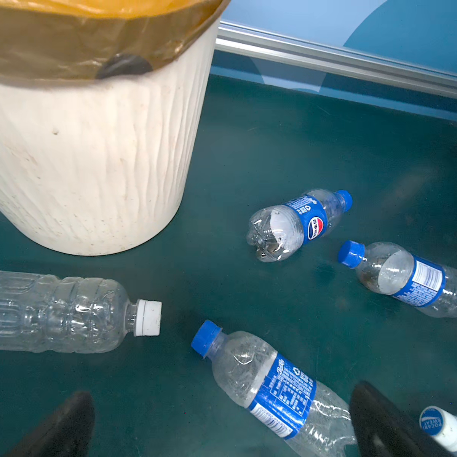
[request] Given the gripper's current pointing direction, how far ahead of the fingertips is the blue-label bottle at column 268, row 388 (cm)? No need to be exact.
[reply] 8 centimetres
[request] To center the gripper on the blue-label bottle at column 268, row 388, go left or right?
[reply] right
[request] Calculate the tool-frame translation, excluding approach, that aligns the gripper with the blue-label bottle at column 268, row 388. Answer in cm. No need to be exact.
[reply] 4 centimetres right, then 11 centimetres down
